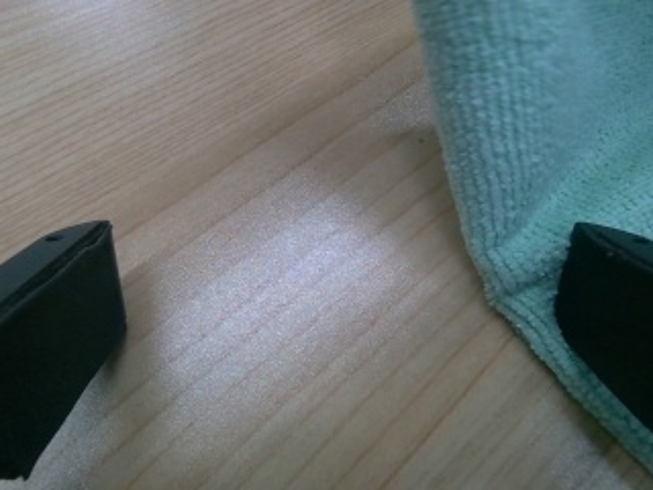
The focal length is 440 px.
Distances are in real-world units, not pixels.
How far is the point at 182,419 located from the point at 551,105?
92 mm

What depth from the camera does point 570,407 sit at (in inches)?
3.64

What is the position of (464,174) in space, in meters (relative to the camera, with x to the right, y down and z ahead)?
(0.026, -0.013, 0.084)

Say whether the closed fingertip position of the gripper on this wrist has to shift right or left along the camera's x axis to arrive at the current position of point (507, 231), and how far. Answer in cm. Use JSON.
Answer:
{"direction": "right", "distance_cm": 2.9}

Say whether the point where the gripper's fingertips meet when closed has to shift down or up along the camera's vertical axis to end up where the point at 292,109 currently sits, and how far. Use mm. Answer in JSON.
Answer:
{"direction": "up", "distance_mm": 38}

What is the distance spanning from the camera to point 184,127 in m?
0.114

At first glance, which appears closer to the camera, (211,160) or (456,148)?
(456,148)

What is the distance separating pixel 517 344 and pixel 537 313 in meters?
0.010

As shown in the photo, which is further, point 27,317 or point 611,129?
point 611,129

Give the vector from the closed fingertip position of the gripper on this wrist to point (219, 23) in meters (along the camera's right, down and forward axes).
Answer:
(-0.037, -0.067, 0.017)

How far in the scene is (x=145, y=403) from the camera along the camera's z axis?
0.087 m

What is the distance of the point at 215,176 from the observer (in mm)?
109

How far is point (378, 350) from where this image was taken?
95 mm

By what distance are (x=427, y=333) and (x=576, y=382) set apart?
31 mm

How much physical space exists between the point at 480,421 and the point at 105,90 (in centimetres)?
12.3

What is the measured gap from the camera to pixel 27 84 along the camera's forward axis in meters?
0.117

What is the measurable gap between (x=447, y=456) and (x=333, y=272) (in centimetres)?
4.4

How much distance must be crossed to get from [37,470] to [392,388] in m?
0.070

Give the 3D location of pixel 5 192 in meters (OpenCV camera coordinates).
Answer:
(-0.078, -0.013, 0.104)

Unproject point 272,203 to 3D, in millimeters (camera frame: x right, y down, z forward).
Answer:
(-13, -10, 107)

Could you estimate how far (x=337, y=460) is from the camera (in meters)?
0.086

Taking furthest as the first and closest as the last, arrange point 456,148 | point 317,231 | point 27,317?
point 317,231 → point 456,148 → point 27,317

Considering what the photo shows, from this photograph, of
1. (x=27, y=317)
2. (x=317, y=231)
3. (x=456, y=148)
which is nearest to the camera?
(x=27, y=317)

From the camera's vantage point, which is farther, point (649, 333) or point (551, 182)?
point (551, 182)

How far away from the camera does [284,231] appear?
0.104 meters

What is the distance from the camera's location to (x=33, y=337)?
0.060m

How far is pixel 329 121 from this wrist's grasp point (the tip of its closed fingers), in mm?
36
